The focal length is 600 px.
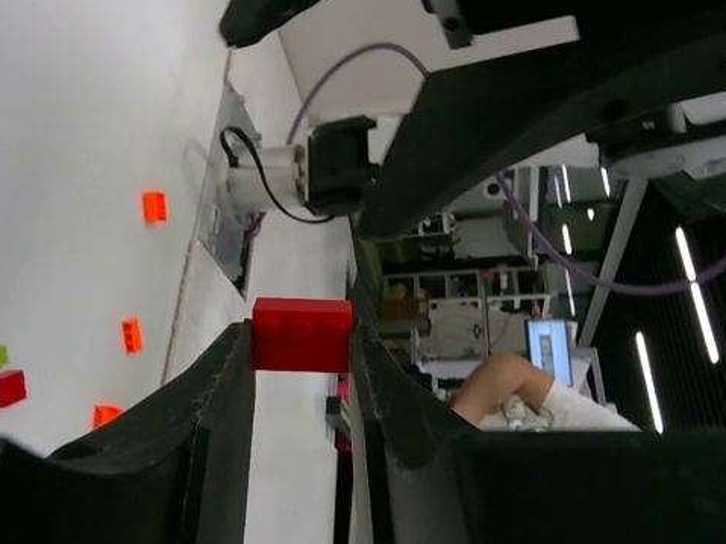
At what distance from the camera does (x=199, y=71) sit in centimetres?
56.6

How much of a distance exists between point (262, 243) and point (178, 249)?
0.210 metres

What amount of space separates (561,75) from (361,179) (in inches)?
14.61

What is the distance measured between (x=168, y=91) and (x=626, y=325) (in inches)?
190.76

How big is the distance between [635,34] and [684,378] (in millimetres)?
4703

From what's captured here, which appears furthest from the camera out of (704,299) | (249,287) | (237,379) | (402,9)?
(704,299)

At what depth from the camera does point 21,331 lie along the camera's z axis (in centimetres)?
31.5

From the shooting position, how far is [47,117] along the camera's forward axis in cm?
34.5

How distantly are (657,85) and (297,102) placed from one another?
2.518ft

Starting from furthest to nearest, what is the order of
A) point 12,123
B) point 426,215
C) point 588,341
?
point 588,341 → point 12,123 → point 426,215

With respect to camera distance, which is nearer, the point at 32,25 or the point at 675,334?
the point at 32,25

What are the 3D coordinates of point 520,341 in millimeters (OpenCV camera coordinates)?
(919, 408, 3546)

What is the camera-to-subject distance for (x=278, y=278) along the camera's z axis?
0.762 m

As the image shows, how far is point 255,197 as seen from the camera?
599mm

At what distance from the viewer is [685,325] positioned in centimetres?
437.1

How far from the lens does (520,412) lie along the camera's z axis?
1.274m

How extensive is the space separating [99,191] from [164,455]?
1.216ft

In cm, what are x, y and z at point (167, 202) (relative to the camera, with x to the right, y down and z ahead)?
(-16.4, -5.9, 48.9)

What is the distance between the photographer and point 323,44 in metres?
0.825

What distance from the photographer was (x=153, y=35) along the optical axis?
18.90 inches

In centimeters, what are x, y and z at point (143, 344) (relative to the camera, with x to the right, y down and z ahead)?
(-16.6, 5.5, 44.0)

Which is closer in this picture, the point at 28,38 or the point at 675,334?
the point at 28,38
